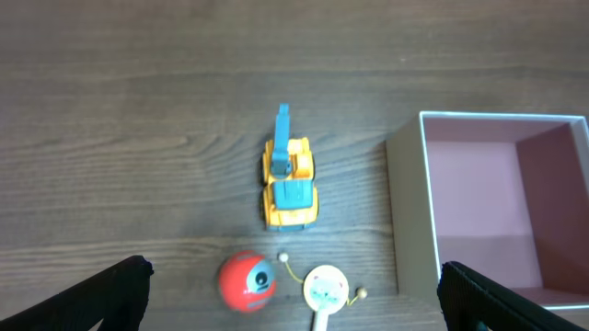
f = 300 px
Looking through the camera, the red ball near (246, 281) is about 28.0 cm away.
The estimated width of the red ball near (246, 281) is 5.3 cm.
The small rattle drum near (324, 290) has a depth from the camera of 33.1 cm.
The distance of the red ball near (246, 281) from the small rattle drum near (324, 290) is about 9.8 cm.
